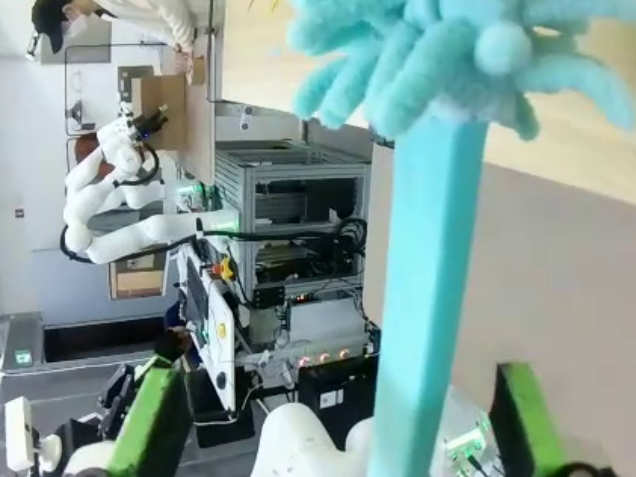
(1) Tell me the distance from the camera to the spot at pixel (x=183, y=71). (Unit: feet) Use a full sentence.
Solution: By my estimate, the spot at pixel (x=183, y=71) is 7.7 feet from the camera.
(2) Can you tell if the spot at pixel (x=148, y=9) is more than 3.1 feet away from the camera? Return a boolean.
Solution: True
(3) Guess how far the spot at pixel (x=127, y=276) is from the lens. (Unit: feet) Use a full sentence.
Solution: The spot at pixel (x=127, y=276) appears at a camera distance of 10.5 feet.
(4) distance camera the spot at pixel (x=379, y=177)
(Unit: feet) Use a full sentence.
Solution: The distance between the lens and the spot at pixel (x=379, y=177) is 3.3 feet.
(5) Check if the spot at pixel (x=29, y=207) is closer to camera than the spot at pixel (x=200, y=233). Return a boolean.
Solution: False
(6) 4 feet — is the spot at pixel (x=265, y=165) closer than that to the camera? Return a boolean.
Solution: False
